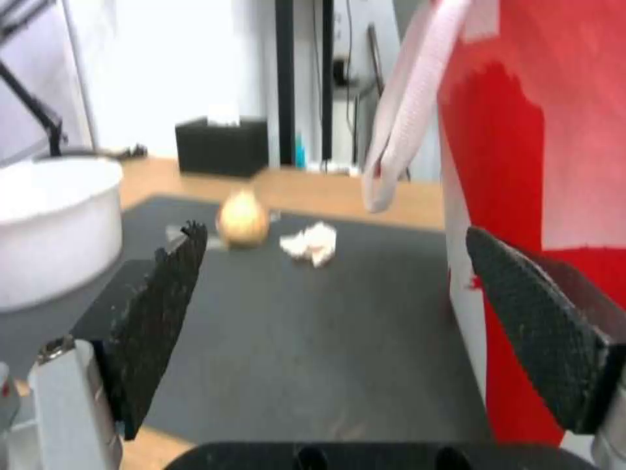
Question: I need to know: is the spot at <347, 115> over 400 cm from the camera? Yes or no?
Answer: No

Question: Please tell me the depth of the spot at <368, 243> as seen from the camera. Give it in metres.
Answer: 0.522 m

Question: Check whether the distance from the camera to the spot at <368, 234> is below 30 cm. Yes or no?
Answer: No

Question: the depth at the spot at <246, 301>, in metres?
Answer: 0.406 m

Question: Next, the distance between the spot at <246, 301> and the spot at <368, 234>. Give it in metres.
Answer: 0.241 m

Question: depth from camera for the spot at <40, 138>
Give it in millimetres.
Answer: 1048 mm

